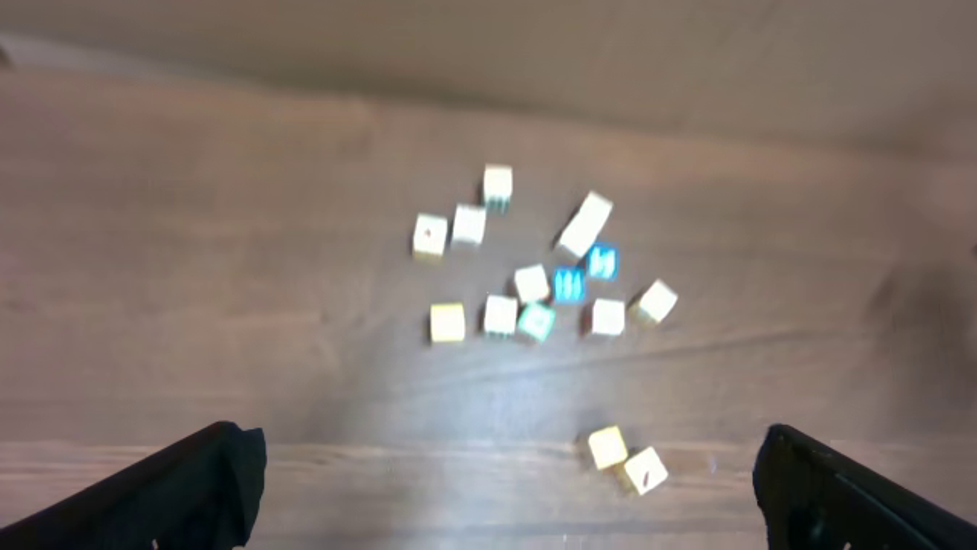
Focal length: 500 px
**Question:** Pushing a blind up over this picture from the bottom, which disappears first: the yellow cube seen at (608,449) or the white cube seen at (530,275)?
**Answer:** the yellow cube

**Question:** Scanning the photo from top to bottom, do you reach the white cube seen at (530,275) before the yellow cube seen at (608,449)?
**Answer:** yes

